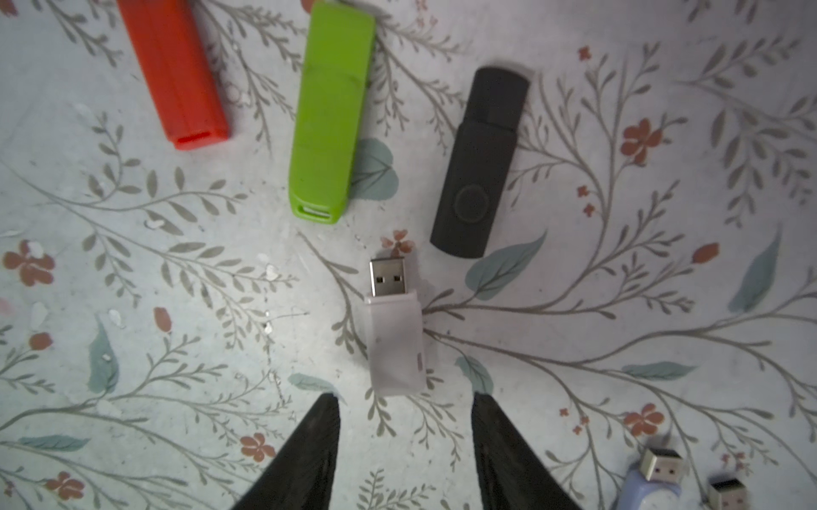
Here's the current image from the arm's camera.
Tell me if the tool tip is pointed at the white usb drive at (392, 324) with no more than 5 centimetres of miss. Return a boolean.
true
